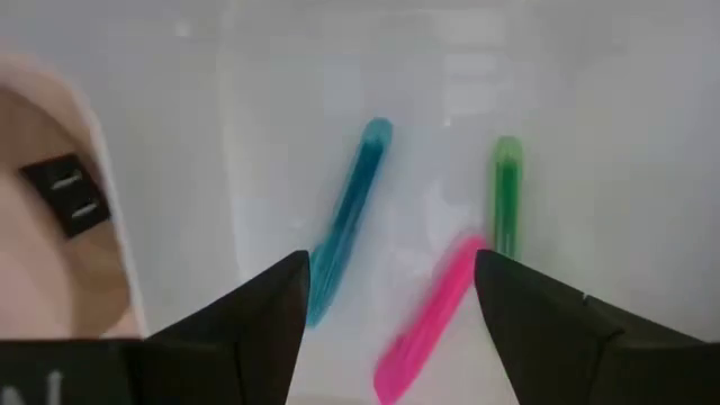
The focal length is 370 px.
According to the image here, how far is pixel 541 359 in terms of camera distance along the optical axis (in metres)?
0.075

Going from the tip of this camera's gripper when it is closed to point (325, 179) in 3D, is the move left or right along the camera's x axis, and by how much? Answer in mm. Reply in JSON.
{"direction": "left", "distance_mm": 24}

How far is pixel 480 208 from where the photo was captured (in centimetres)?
13.6

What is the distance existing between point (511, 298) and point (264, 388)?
5.8 cm

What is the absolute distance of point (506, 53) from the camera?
0.380 feet

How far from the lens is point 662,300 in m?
0.147

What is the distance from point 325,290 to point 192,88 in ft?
0.304

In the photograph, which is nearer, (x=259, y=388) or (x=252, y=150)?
(x=259, y=388)

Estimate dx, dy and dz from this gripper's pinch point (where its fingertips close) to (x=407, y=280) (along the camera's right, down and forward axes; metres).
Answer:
(0.008, 0.012, 0.040)

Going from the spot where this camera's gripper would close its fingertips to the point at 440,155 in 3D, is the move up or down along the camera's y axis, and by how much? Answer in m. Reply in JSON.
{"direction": "up", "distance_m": 0.037}

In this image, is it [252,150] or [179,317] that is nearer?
[252,150]

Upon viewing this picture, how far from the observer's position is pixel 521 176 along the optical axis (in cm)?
12.9

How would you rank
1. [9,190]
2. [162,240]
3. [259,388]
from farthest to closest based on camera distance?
[162,240]
[9,190]
[259,388]

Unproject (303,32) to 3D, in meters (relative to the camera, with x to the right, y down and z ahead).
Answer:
(-0.020, -0.057, 0.119)

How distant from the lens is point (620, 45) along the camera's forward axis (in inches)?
4.44

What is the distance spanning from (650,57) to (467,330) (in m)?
0.117

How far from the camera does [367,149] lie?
13.0 cm

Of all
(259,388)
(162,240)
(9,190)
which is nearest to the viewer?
(259,388)

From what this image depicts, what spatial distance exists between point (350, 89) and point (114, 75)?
87mm

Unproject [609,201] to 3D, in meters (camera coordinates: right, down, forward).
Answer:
(0.091, -0.001, 0.133)

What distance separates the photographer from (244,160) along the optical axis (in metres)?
0.137

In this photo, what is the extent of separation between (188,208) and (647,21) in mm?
173

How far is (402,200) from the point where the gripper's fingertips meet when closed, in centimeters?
3.5

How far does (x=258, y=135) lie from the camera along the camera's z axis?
133 millimetres

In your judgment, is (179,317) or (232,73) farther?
(179,317)

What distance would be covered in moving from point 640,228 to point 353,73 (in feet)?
0.399

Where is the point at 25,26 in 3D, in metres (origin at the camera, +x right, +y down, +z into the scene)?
(-0.120, -0.064, 0.129)
